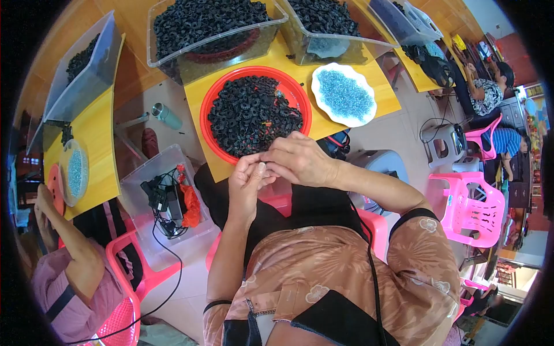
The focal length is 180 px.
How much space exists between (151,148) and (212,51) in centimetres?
73.8

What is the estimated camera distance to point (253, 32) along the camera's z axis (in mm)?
278

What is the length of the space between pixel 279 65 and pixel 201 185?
39.7 cm

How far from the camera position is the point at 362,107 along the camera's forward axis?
0.40m

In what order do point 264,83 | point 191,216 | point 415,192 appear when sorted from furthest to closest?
point 191,216, point 264,83, point 415,192

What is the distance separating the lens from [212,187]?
1.535ft

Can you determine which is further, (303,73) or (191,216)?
(191,216)

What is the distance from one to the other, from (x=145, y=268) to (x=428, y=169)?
1980 millimetres

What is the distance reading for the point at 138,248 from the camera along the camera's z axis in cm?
49.3

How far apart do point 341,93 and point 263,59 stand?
0.23 metres

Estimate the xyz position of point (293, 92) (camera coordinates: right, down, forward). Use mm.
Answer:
(29, -198, 390)

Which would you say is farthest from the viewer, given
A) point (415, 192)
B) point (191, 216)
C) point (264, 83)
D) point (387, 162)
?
point (387, 162)

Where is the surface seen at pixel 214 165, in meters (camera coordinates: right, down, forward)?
(-0.147, -0.023, 0.370)

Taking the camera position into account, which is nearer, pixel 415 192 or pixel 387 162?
pixel 415 192

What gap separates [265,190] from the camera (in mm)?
859

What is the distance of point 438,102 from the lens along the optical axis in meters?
1.11

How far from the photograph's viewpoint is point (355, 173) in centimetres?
30.0

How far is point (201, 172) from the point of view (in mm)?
463

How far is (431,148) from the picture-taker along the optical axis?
103.3 cm

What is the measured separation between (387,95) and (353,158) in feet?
1.61

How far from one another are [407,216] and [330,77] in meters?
0.36

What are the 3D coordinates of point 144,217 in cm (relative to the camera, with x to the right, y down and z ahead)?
(-52.7, 15.9, 52.3)
